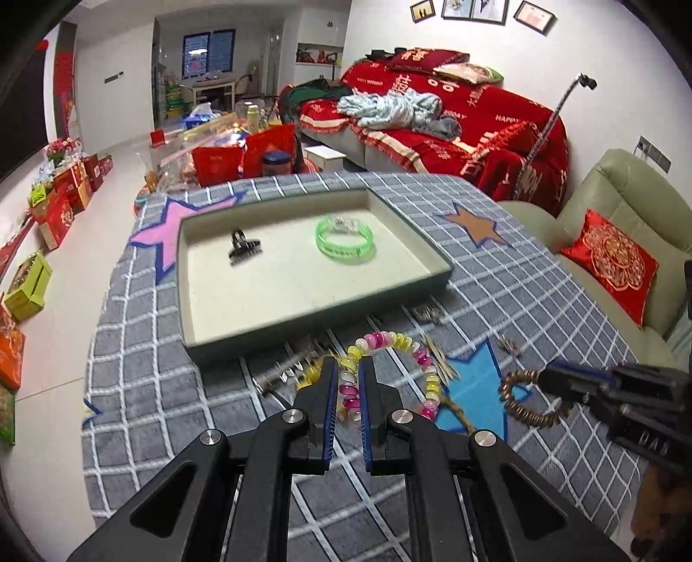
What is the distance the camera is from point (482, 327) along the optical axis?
0.917ft

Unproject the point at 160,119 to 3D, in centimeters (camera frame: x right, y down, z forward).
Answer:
(-338.4, -317.4, 308.8)

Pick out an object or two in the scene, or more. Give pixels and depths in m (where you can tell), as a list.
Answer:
- grey grid-patterned tablecloth (129, 389): 0.170 m
- translucent green bangle (343, 238)

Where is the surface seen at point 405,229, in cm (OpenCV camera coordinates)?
(7.7, -9.2, 35.6)

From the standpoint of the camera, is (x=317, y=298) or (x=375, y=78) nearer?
(x=317, y=298)

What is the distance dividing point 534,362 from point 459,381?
0.380ft

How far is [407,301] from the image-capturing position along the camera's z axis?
0.29 m

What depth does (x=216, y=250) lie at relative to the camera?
0.31 m

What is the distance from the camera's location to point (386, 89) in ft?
6.12

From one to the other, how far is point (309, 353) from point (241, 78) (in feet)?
20.08

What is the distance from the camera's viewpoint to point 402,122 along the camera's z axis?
1321 millimetres

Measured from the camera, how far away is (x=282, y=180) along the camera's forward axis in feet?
1.50

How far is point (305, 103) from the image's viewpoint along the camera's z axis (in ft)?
6.75

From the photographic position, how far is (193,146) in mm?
579

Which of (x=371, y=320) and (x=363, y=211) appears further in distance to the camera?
(x=363, y=211)

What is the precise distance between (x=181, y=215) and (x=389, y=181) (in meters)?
0.41

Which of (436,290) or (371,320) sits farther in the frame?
(436,290)

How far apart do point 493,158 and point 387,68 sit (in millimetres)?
1863
